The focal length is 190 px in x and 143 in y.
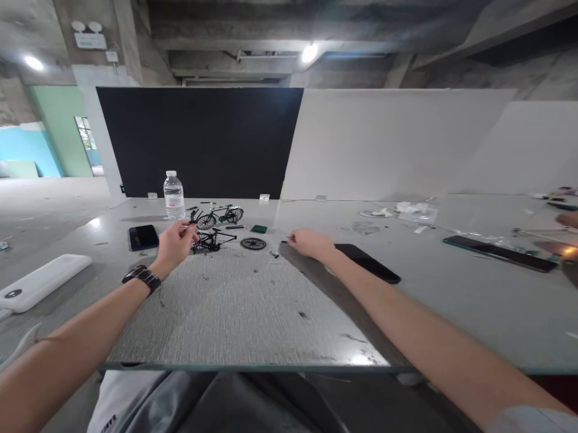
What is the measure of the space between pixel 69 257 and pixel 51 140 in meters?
6.981

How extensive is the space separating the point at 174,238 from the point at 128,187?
706mm

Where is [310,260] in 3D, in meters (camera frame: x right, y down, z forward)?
(0.042, 0.135, 0.490)

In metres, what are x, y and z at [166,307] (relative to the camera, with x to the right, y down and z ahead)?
(-0.192, 0.201, 0.263)

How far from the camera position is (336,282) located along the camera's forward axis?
0.436 meters

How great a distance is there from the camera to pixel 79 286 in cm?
23.9

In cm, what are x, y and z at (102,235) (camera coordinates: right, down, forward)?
(-52.1, 7.8, 39.4)

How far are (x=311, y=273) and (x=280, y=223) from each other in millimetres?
278

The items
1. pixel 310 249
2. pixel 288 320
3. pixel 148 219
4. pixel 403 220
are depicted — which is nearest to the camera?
pixel 288 320

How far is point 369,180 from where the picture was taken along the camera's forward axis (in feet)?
3.693

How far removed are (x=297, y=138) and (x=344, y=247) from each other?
662 millimetres

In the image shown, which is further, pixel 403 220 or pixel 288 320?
pixel 403 220

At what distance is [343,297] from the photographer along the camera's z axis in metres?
0.399

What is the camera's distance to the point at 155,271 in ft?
0.876

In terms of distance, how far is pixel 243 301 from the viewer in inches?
12.69

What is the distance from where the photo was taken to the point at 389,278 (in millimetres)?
486

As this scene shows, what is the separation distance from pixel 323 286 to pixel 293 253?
0.125 m

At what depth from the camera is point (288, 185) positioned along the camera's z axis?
3.225 ft

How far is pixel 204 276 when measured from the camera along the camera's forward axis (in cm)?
35.0

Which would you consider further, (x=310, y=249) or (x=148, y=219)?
(x=148, y=219)

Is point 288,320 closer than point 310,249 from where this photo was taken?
Yes

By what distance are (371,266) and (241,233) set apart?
31.9 centimetres

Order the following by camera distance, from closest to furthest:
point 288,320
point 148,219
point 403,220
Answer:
1. point 288,320
2. point 148,219
3. point 403,220
